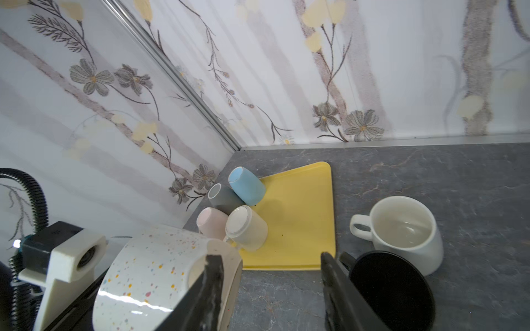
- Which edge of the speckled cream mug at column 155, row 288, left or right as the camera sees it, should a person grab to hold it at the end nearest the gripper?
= right
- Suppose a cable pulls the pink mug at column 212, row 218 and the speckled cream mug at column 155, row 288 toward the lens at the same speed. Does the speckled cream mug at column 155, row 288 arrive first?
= yes
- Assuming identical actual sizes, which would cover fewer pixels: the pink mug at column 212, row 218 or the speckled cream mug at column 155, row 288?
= the pink mug
